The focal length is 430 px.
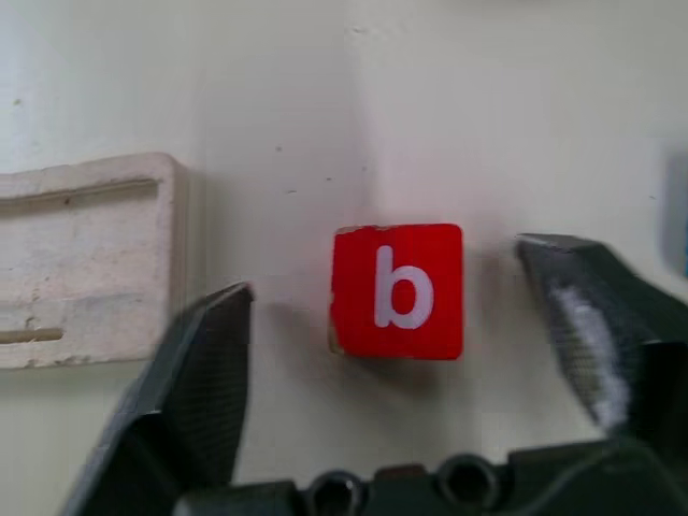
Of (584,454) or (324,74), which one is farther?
(324,74)

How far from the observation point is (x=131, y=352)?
10.9 cm

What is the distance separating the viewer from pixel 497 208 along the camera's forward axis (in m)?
0.11

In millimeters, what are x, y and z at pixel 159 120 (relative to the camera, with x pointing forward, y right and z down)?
(134, -57, -44)

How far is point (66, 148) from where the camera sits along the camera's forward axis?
0.450ft

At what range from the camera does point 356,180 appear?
0.12m

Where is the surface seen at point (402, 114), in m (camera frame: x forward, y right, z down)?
(0.123, 0.019, -0.042)

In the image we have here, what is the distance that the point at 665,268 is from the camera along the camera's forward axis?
0.337 ft

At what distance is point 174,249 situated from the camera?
0.12 meters

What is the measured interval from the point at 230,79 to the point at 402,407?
11.0 cm

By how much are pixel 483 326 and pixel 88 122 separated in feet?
0.45

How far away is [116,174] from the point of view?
0.12 meters

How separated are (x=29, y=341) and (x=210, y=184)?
2.62 inches

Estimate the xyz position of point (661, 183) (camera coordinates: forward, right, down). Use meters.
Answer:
(0.107, 0.083, -0.019)

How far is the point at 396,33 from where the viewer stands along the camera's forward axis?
5.08 inches

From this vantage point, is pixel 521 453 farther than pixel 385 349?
No

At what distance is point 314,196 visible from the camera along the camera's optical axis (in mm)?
122

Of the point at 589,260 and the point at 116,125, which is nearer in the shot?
the point at 589,260

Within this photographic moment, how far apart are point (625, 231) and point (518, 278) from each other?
0.03m

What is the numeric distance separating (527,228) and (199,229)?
91 millimetres

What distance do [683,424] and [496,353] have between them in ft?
0.14

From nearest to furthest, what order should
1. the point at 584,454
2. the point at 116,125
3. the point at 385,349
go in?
the point at 584,454
the point at 385,349
the point at 116,125

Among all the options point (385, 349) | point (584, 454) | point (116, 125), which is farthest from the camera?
point (116, 125)
